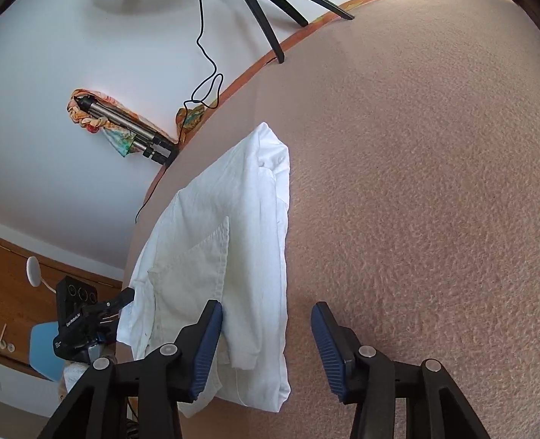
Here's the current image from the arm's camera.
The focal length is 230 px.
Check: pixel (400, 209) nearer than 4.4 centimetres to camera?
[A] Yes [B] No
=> B
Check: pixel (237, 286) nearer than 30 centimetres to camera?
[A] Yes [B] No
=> A
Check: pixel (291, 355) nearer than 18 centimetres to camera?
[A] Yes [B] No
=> A
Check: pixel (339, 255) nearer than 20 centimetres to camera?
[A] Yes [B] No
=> A
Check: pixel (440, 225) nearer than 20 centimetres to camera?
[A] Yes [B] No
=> A
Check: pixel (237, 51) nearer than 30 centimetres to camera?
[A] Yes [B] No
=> B
